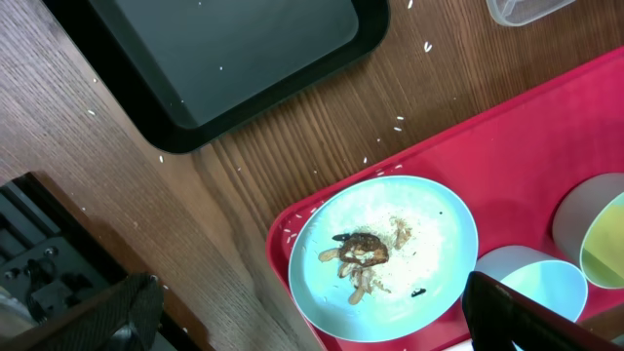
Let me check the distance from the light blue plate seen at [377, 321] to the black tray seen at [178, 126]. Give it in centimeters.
27.5cm.
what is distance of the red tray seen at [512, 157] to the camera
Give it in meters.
0.302m.
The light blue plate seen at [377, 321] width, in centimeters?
18.4cm.
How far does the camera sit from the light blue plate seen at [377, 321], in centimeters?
33.5cm.
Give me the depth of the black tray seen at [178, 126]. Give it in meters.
0.251m.
